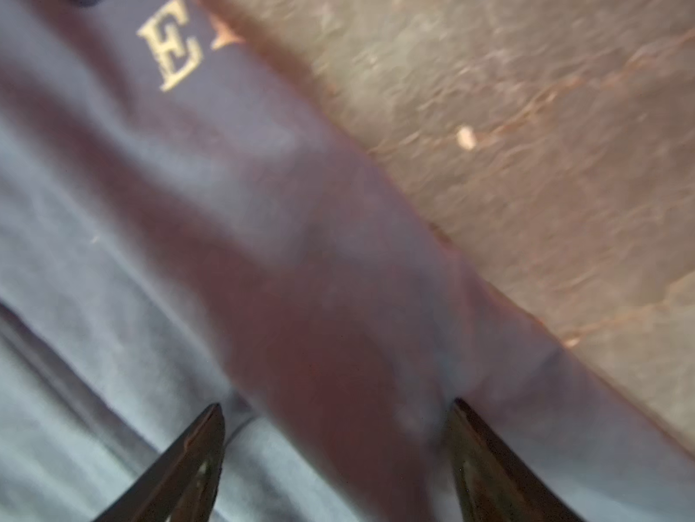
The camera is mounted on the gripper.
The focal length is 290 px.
Input: The spot at pixel (x=20, y=409) — depth? Give it in cm.
Output: 10.0
Input: Compute the depth of the spot at pixel (x=538, y=168) in camera coordinates. Give it in cm.
Output: 8.6
Input: Estimate the real-world distance between the spot at pixel (x=282, y=138) and the spot at pixel (x=20, y=409). Give it in cm.
Output: 13.1
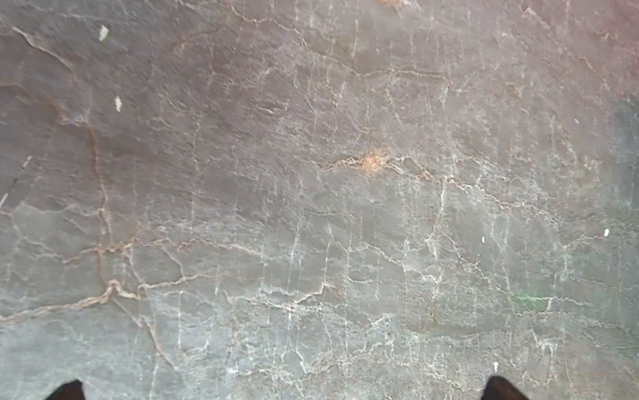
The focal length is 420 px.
Input: The spot at pixel (x=20, y=289) — depth? Give it in cm.
Output: 15.4
Input: Compute the depth of the spot at pixel (x=466, y=238) in camera coordinates. Give it in cm.
Output: 29.8
Input: Estimate the real-world distance between the spot at pixel (x=20, y=289) and the spot at pixel (x=509, y=69). Give it in cm.
Output: 34.0
